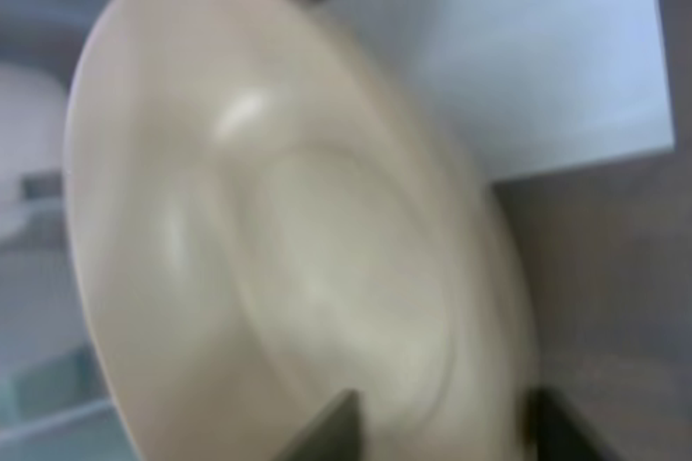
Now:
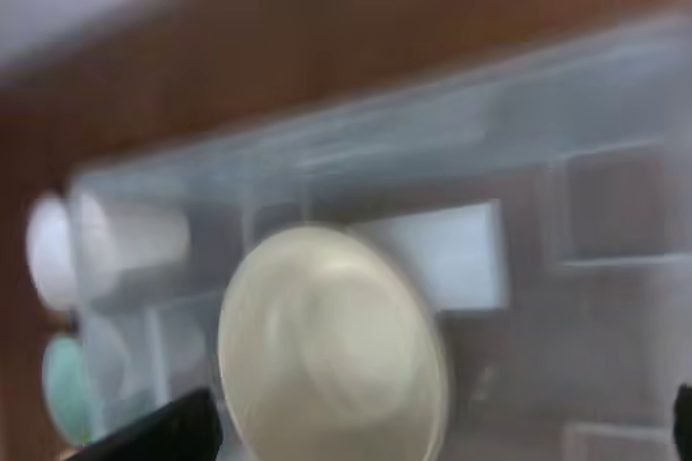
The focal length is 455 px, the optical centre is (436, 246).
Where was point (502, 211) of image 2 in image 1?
out of view
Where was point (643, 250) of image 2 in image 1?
out of view
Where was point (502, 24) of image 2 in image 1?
out of view
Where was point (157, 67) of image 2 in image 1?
out of view
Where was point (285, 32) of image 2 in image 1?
out of view
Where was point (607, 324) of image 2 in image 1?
out of view
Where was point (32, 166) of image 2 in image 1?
out of view
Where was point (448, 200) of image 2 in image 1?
out of view
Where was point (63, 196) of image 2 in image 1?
out of view
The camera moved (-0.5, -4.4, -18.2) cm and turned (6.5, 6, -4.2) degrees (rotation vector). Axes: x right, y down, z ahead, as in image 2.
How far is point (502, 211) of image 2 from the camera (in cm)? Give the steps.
In image 1: out of view, so can't triangulate
Estimated depth ≈ 30.1 cm
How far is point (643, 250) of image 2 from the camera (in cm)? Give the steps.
In image 1: out of view, so can't triangulate
Estimated depth ≈ 26.4 cm
